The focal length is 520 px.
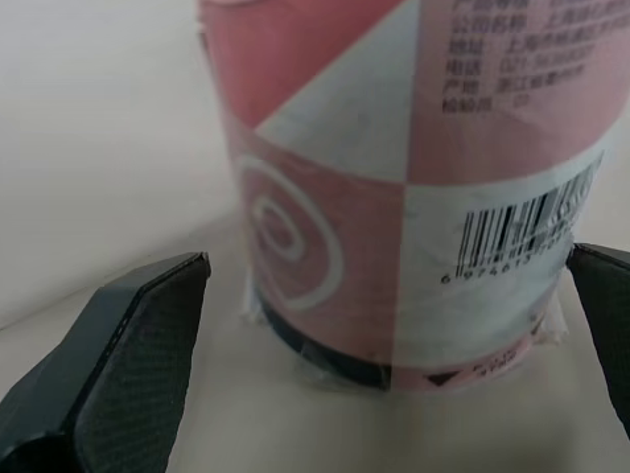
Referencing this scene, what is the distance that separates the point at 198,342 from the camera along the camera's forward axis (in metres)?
0.10

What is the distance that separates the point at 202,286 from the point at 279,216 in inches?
1.29

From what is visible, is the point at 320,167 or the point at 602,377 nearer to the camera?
the point at 320,167

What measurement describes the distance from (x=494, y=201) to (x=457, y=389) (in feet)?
0.15

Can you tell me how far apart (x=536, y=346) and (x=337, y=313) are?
4.5cm

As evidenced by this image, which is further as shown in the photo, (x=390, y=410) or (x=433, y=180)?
(x=390, y=410)

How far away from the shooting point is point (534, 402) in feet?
0.30

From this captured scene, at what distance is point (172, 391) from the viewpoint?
3.24 inches

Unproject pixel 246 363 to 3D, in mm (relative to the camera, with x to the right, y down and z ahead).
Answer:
(-13, 24, 101)

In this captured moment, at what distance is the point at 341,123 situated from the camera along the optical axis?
0.06 meters

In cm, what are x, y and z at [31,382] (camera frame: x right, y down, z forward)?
(-3.3, 1.7, 6.3)

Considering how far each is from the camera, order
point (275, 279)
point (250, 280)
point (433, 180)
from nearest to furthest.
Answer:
point (433, 180), point (275, 279), point (250, 280)

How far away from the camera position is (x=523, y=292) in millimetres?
80

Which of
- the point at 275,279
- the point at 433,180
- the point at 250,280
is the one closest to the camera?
the point at 433,180

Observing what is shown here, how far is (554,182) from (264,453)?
0.206 feet

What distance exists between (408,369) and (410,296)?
20 mm

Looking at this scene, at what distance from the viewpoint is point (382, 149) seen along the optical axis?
0.197 feet

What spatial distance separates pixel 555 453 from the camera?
85mm

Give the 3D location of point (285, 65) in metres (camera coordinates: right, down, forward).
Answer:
(-0.003, -0.019, 0.059)

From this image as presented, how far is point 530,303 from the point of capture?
0.09 metres

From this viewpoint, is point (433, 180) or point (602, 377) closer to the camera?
point (433, 180)

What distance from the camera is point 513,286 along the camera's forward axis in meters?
0.08

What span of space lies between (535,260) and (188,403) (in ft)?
0.21
